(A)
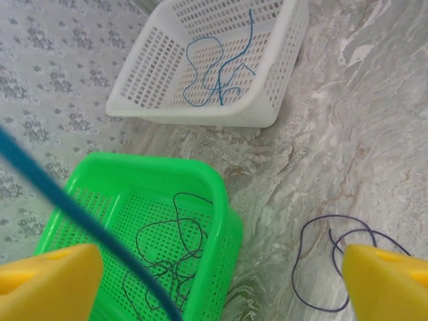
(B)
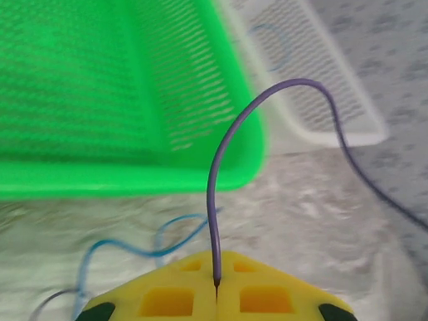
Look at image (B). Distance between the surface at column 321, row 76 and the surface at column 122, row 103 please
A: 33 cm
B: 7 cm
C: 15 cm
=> A
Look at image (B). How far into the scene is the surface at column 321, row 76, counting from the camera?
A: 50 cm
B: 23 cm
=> A
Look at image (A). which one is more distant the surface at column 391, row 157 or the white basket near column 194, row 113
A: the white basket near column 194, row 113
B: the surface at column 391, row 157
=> A
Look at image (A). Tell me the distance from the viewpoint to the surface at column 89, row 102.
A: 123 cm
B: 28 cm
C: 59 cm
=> C
